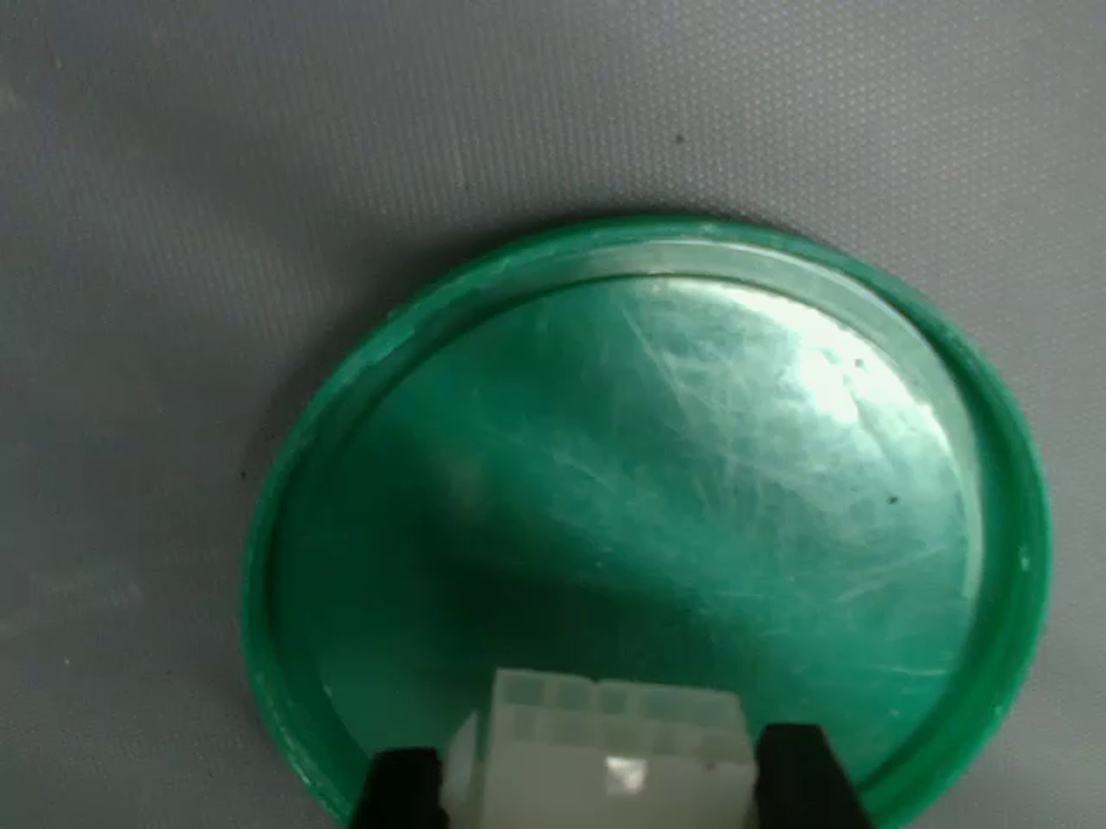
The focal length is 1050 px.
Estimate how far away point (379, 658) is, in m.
0.15
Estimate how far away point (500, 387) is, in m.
0.13
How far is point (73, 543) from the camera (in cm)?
14.3
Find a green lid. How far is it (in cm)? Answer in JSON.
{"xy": [638, 518], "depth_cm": 14.0}
